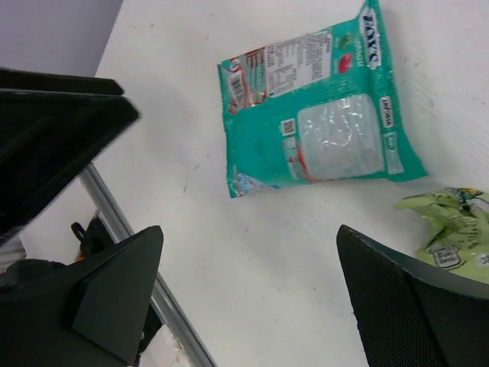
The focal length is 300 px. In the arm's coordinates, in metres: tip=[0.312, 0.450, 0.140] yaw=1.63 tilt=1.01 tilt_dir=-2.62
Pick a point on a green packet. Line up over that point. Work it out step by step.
Green packet: at (457, 212)
Spot straight below the gripper: (336, 207)
Offset right in the picture ≈ 0.084 m
Offset up in the picture ≈ 0.003 m
Picture right, in the arm's axes = (cos(yaw), sin(yaw)) = (cos(1.63), sin(1.63)) = (-0.059, 0.998)
Picture up, in the arm's axes = (-sin(yaw), cos(yaw)) = (-0.998, -0.059)
Move = offset right × picture right + offset up × picture up = 0.084 × (-0.059, 0.998) + 0.003 × (-0.998, -0.059) = (-0.008, 0.084) m
Goal = tip + move = (0.312, 0.450) + (-0.008, 0.084) = (0.304, 0.534) m
Length of the move = √((-0.008)² + 0.084²) = 0.084 m
Lined up to begin with (within 0.02 m)? 0.084 ≥ 0.02, so no
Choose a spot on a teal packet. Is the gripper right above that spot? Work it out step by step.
Teal packet: at (311, 110)
Spot straight below the gripper: (336, 207)
Offset right in the picture ≈ -0.008 m
Offset up in the picture ≈ 0.076 m
Picture right, in the arm's axes = (cos(yaw), sin(yaw)) = (cos(1.63), sin(1.63)) = (-0.059, 0.998)
Picture up, in the arm's axes = (-sin(yaw), cos(yaw)) = (-0.998, -0.059)
Move = offset right × picture right + offset up × picture up = -0.008 × (-0.059, 0.998) + 0.076 × (-0.998, -0.059) = (-0.075, -0.012) m
Goal = tip + move = (0.312, 0.450) + (-0.075, -0.012) = (0.237, 0.438) m
Length of the move = √((-0.075)² + (-0.012)²) = 0.076 m
Lined up (within 0.02 m)? 0.076 ≥ 0.02, so no
